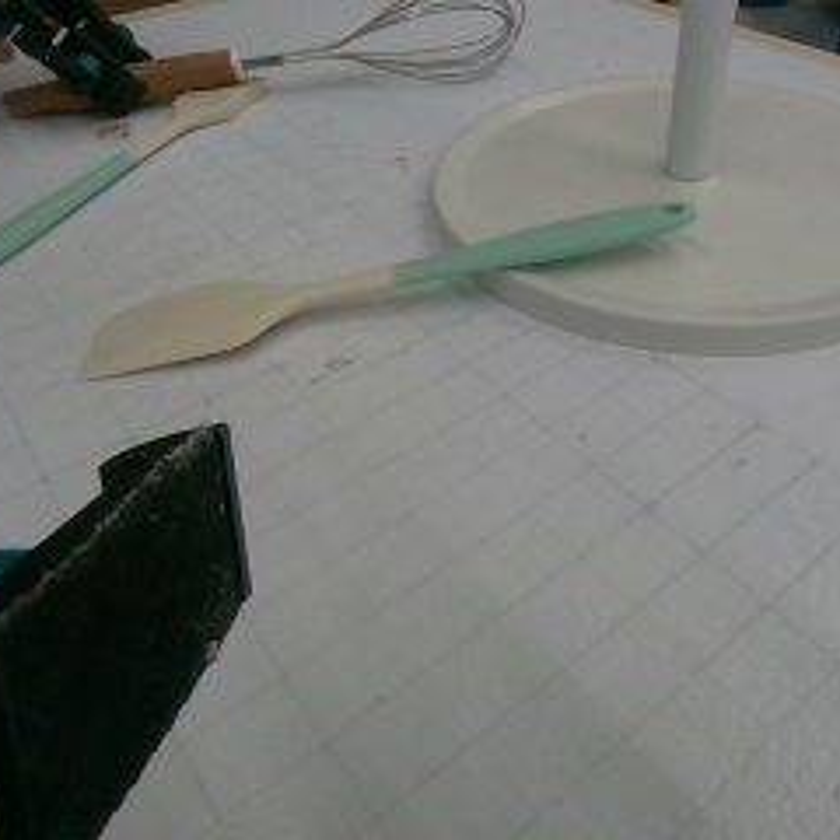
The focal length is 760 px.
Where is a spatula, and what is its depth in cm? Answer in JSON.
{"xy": [194, 323], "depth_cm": 25.5}
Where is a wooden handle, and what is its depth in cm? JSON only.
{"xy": [197, 71], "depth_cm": 39.1}
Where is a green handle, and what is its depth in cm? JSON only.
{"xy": [575, 236], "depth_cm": 25.3}
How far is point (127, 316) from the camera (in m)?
0.264
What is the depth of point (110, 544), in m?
0.066
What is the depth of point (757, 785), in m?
0.148
